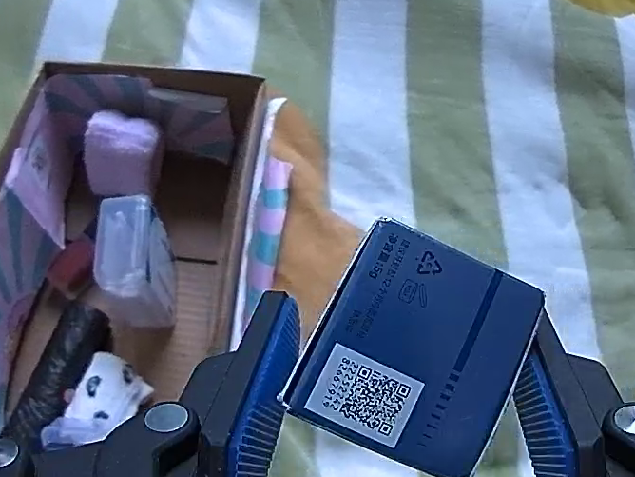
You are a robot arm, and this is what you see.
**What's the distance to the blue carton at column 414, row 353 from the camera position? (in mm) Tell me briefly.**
Roughly 98 mm from the viewpoint.

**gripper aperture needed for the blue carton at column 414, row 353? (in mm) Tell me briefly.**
36 mm or so.

